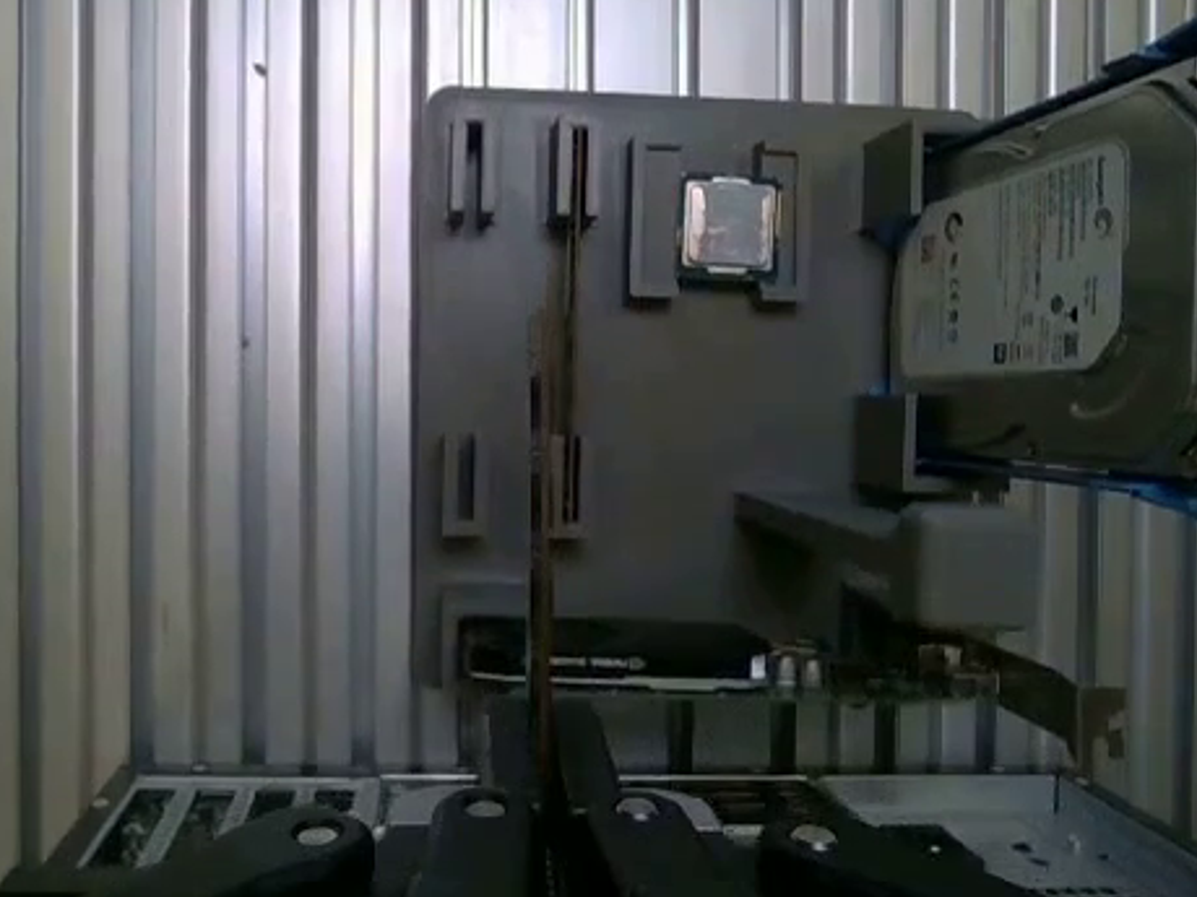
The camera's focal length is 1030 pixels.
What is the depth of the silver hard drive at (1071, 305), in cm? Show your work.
Actual size ~ 9.7 cm
Endpoints: (1068, 469), (1075, 108)
Size in pixels = sqrt((1075 - 1068)**2 + (469 - 108)**2) = 361 px
Distance = focal length * actual size / size in pixels = 1030 * 9.7 / 361 = 27.7 cm
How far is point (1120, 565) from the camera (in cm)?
39.0
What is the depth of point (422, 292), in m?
0.364
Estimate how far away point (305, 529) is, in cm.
37.0
